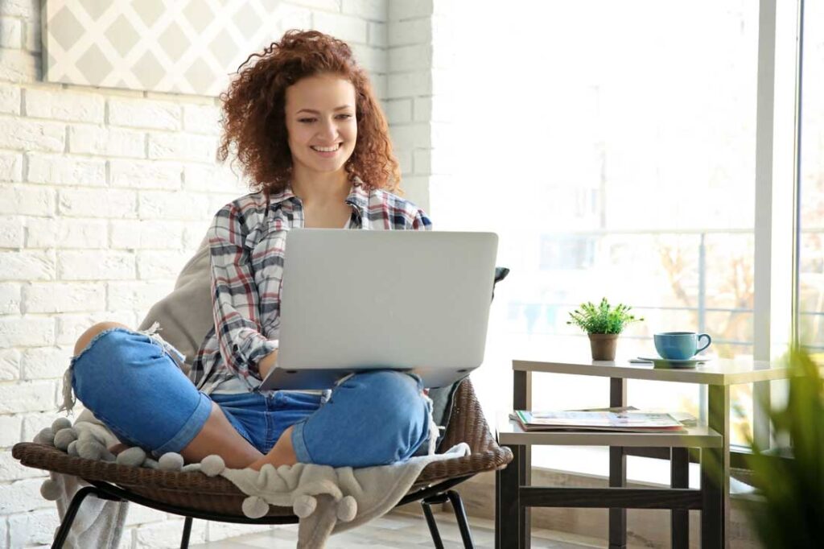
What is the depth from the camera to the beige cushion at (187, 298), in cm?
202.7
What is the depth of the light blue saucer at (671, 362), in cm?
230.1
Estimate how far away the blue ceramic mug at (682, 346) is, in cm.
230.7
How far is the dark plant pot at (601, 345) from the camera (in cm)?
248.6
